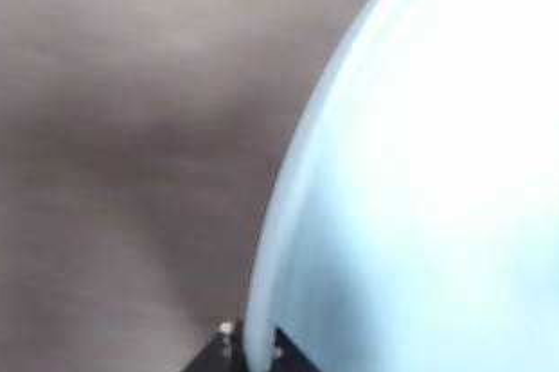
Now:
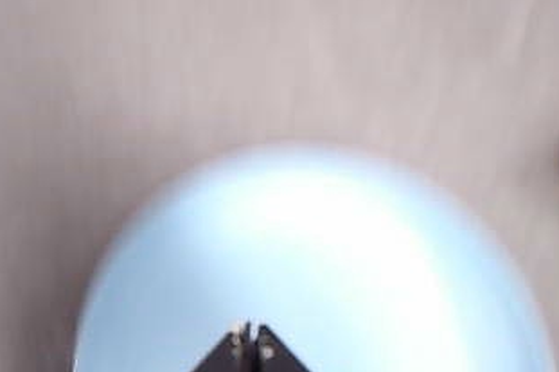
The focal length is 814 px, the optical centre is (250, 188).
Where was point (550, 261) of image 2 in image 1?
hidden
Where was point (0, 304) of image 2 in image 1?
out of view
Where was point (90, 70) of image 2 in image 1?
out of view
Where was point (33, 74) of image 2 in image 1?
out of view
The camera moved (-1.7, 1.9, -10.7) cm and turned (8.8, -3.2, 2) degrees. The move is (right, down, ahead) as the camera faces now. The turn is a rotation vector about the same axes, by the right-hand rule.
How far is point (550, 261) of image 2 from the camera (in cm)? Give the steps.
Match in image 1: hidden, so can't triangulate
Depth ≈ 39.9 cm
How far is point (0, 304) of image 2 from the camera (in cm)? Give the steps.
Match in image 1: out of view, so can't triangulate
Depth ≈ 37.2 cm
